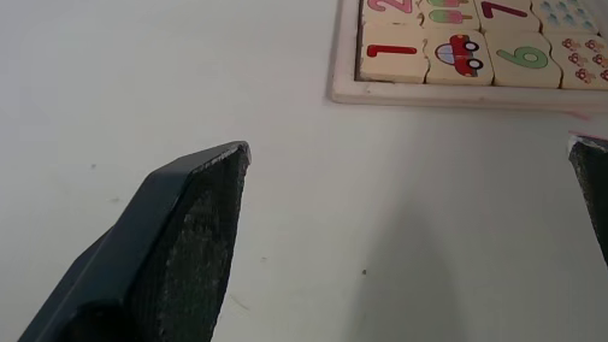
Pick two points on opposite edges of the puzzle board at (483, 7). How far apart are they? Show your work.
Physical size ≈ 13.1 cm
Endpoints: (341, 3), (601, 12)
Size in pixels = √((601 - 341)² + (12 - 3)²) = 260 px
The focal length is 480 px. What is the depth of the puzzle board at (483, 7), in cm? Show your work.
Distance from the camera = focal length × physical size / size in pixels = 480 × 13.1 / 260 = 24.2 cm
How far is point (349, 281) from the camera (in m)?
0.13
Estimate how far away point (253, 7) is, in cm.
23.3
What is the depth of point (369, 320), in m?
0.12
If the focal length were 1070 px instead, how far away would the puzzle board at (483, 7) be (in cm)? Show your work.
Distance from the camera = focal length × physical size / size in pixels = 1070 × 13.1 / 260 = 53.9 cm
